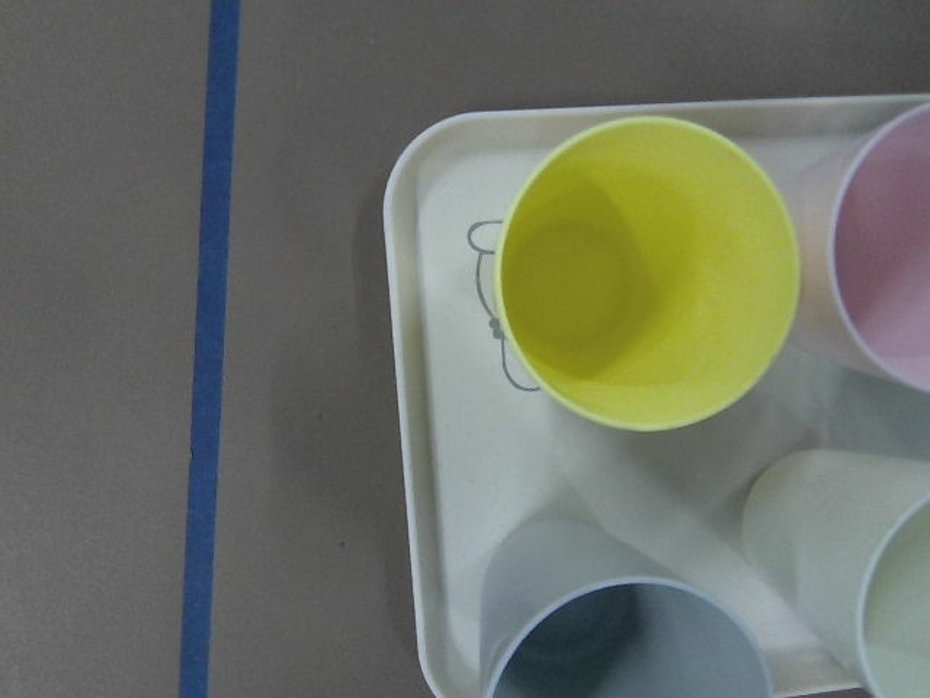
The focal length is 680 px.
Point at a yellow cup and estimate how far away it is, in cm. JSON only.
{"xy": [645, 271], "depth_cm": 23.7}
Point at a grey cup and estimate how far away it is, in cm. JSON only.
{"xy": [625, 639], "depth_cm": 24.4}
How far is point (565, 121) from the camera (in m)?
0.24
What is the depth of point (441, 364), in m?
0.24
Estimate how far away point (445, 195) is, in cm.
24.2
